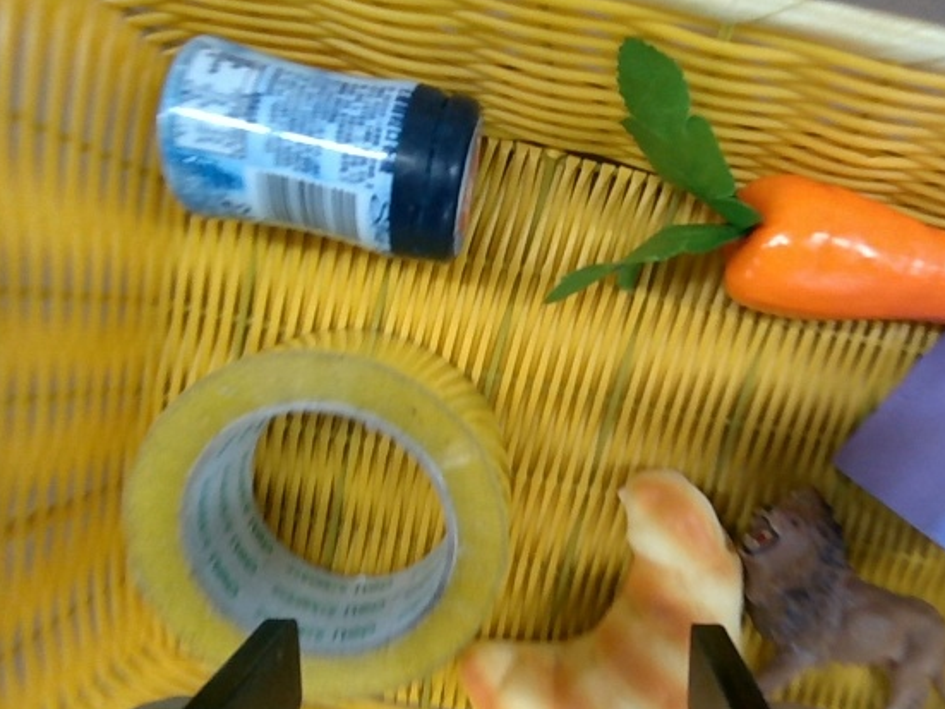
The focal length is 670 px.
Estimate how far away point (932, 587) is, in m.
0.255
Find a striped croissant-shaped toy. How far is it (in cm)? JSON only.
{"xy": [599, 696], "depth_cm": 22.7}
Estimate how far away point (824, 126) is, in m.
0.182
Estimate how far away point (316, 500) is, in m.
0.248
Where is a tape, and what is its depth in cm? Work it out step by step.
Location: (215, 567)
Opposite edges: (129, 541), (509, 495)
Size in pixels = sqrt((509 - 129)**2 + (541 - 495)**2) = 383 px
True size ~ 11.3 cm
Distance from the camera = focal length * true size / size in pixels = 670 * 11.3 / 383 = 19.8 cm
